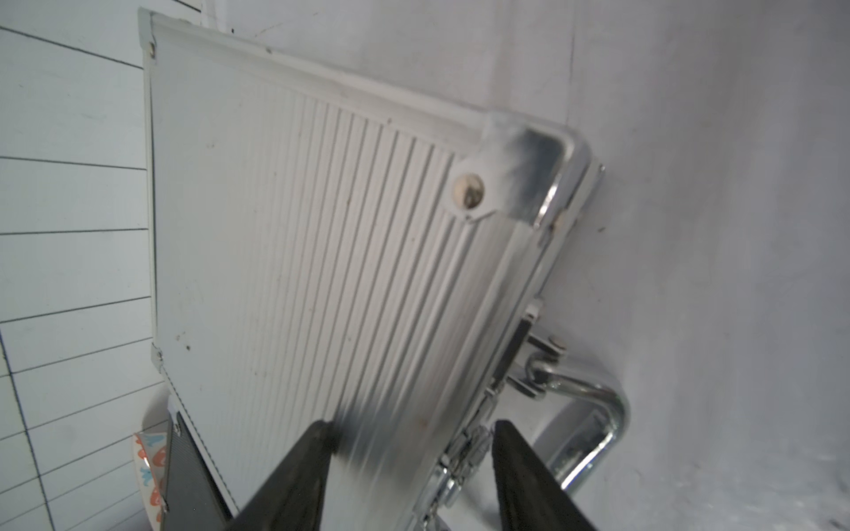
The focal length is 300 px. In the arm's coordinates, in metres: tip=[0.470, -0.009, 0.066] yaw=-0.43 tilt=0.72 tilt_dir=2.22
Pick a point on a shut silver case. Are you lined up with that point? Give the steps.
Shut silver case: at (298, 230)
Where the gripper would land if lowered straight down: (417, 433)
Offset right in the image ≈ -0.034 m
Offset up in the image ≈ 0.060 m
Image right, in the arm's axes = (cos(yaw), sin(yaw)) = (cos(-0.43), sin(-0.43)) = (0.909, -0.417)
Image up, in the arm's axes = (-sin(yaw), cos(yaw)) = (0.417, 0.909)
Move = offset right × image right + offset up × image up = -0.034 × (0.909, -0.417) + 0.060 × (0.417, 0.909) = (-0.006, 0.069) m
Goal = tip + move = (0.470, -0.009) + (-0.006, 0.069) = (0.464, 0.060) m
Length of the move = √((-0.006)² + 0.069²) = 0.069 m
Lined up (within 0.02 m)? 0.069 ≥ 0.02, so no
